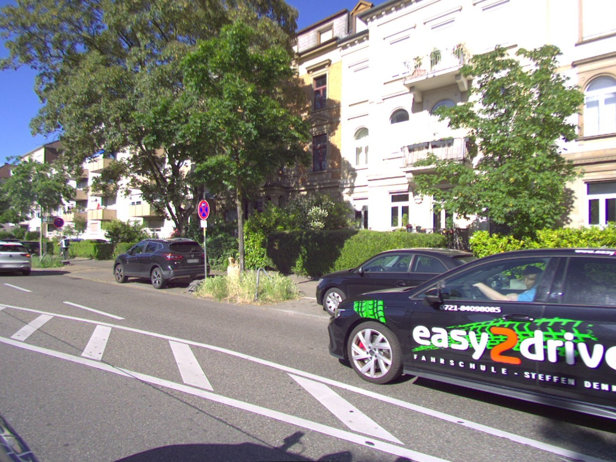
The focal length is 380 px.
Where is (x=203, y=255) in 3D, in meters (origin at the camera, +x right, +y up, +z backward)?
(-3.57, -0.82, -12.99)

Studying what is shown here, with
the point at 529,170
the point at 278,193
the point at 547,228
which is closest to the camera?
the point at 529,170

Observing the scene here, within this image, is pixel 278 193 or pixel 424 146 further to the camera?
pixel 278 193

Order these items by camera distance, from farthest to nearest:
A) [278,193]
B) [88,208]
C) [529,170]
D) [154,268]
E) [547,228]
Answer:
[88,208] > [278,193] > [154,268] > [547,228] > [529,170]

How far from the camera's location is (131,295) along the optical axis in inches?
436

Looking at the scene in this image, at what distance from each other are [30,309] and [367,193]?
56.0ft

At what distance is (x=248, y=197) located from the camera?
21963mm

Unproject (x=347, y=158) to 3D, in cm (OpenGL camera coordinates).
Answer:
(232, 419, -2268)

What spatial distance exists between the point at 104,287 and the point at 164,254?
2903mm

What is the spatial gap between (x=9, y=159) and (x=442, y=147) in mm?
23824

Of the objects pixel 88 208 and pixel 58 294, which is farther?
pixel 88 208

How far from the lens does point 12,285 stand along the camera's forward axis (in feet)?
42.6

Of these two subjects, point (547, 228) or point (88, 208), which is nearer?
point (547, 228)

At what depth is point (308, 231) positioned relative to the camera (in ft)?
49.0

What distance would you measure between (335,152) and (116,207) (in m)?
30.2

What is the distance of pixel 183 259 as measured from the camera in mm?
12245

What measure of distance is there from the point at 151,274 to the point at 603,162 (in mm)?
17172

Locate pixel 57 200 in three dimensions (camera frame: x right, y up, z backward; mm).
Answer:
(-15255, 1798, -22968)

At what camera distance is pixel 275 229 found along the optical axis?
16759mm

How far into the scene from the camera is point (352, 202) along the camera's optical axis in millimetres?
22465

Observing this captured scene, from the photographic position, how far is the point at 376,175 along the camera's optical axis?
19642mm

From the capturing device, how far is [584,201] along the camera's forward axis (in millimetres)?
15485

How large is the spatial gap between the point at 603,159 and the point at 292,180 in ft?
52.5
